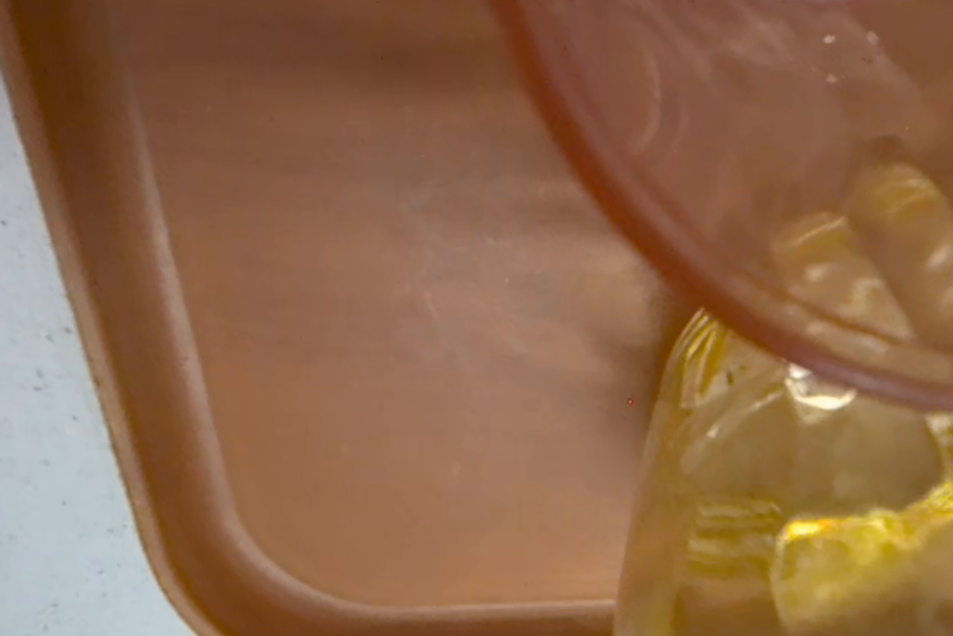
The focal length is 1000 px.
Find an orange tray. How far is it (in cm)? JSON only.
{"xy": [371, 318], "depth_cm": 14.6}
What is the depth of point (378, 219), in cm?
13.9
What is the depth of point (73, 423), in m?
0.157
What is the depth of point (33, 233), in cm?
14.1
